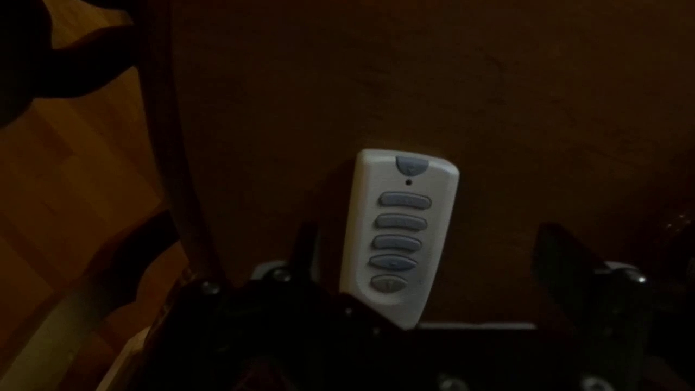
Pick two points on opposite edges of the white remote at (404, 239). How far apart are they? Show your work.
True size ≈ 4.9 cm
Edge pixels: (346, 230), (442, 246)
Size in the image = √((442 − 346)² + (246 − 230)²) = 97 px
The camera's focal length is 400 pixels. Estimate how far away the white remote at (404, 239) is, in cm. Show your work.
Distance = focal length × true size ÷ size in the image = 400 × 4.9 ÷ 97 = 20.2 cm
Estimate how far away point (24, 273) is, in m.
1.096
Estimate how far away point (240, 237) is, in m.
0.215
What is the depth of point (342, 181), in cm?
20.7
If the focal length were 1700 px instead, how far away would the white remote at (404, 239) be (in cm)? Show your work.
Distance = focal length × true size ÷ size in the image = 1700 × 4.9 ÷ 97 = 85.9 cm
